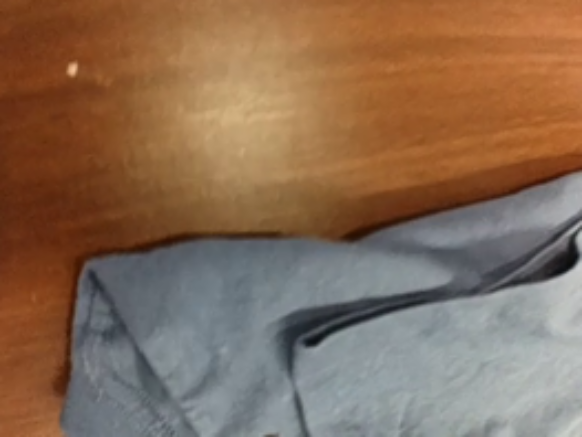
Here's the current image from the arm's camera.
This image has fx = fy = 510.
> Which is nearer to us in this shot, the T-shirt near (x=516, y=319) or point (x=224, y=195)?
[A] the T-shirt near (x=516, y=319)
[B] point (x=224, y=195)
B
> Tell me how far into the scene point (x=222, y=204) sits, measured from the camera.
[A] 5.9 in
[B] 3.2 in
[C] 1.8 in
A
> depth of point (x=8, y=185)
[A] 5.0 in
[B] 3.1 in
A
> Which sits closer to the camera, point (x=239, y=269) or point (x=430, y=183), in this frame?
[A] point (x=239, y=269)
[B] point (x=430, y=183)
A
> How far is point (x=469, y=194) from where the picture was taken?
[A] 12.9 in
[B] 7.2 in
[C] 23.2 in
B
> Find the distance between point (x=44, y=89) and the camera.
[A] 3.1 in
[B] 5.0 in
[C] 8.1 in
B
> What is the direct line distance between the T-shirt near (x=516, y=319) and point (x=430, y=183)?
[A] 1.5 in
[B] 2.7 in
B
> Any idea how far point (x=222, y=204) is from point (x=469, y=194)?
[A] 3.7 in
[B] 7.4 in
A
